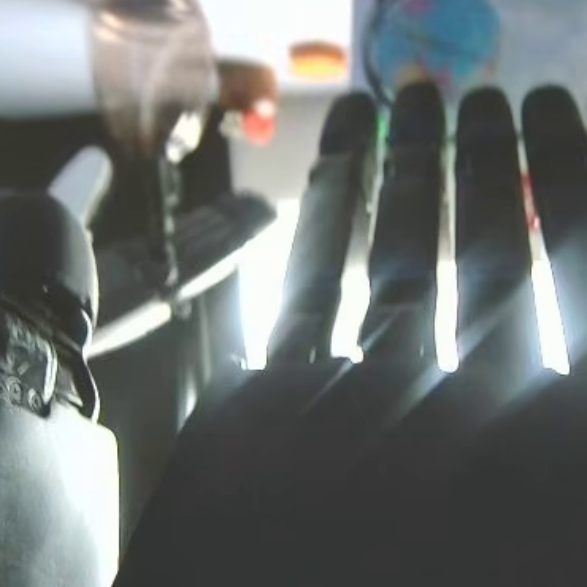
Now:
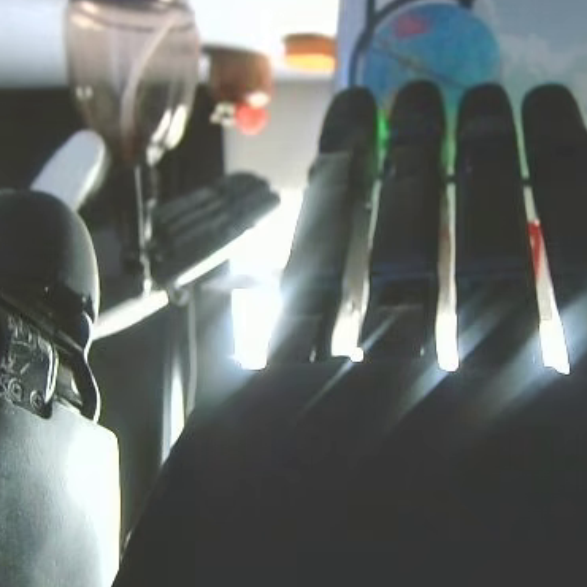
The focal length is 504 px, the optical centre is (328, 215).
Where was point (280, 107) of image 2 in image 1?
[282, 121]
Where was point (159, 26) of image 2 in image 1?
[176, 35]
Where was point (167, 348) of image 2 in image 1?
[179, 362]
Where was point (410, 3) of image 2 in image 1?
out of view
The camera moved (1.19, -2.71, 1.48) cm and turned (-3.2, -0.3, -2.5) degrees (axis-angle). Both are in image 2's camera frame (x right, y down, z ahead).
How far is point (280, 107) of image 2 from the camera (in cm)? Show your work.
Match in image 1: (282, 121)
Lens distortion: small
Without the rotation = (282, 121) rotated by (3.2, 0.3, 2.5) degrees = (289, 90)
Parallax in y = 90 - 107 = -17 px
Pixels from centre = 90 - 215 = -125 px
Depth = (focal length * move down - pixels from centre * move ahead) / parallax = (504 * (-2.71) - (-125) * 1.48) / (-17) = (-1365.84 - (-185)) / (-17) = -1180.84 / (-17) = 69.5 cm
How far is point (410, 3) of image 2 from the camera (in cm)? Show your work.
Match in image 1: out of view, so can't triangulate
Depth by eye: about 20.4 cm
